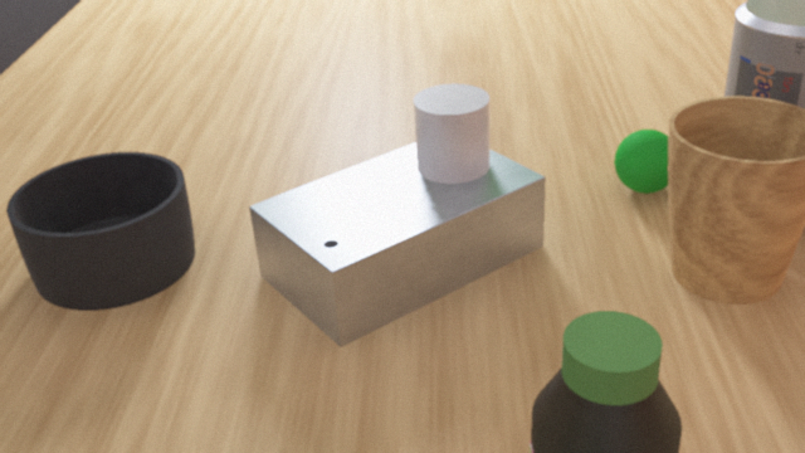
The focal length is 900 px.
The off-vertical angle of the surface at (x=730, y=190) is 5°.
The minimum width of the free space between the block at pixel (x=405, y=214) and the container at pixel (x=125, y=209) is 4 centimetres.
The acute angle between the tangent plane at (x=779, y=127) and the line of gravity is 5°.
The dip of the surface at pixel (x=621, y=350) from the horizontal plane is 0°.
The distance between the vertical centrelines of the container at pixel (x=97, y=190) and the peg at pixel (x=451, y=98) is 20 centimetres.
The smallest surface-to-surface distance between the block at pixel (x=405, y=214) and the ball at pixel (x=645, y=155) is 7 centimetres.
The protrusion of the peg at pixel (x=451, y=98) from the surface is 4 centimetres.
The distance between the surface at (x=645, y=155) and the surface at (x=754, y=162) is 13 centimetres.
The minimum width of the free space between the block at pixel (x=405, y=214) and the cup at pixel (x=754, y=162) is 7 centimetres.
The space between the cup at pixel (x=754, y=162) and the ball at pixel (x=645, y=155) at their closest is 5 centimetres.
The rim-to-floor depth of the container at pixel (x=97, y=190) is 4 centimetres.
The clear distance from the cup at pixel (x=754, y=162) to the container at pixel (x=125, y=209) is 26 centimetres.
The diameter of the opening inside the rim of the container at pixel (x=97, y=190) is 9 centimetres.
